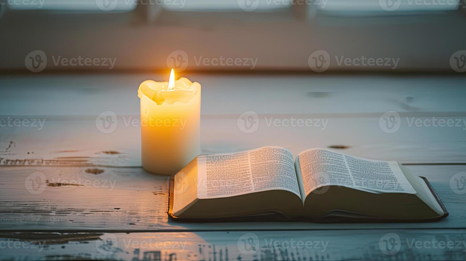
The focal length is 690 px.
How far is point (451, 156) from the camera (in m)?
0.886
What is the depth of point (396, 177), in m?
0.752
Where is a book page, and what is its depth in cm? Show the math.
Pixel: (351, 173)
Endpoints: (298, 164), (410, 184)
Span in the image = sqrt((410 - 298)^2 + (184 - 164)^2) = 114 px
True span: about 12.3 cm
Depth = focal length * true span / span in the image = 690 * 12.3 / 114 = 74.4 cm
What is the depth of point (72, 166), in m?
0.833
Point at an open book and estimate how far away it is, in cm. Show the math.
Pixel: (301, 187)
Endpoints: (172, 182), (437, 196)
Span in the image = sqrt((437 - 172)^2 + (196 - 182)^2) = 265 px
True span: about 27.8 cm
Depth = focal length * true span / span in the image = 690 * 27.8 / 265 = 72.4 cm
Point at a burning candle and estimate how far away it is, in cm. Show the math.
Pixel: (169, 124)
Endpoints: (166, 174), (173, 70)
Span in the image = sqrt((173 - 166)^2 + (174 - 70)^2) = 104 px
True span: about 12.2 cm
Depth = focal length * true span / span in the image = 690 * 12.2 / 104 = 80.9 cm
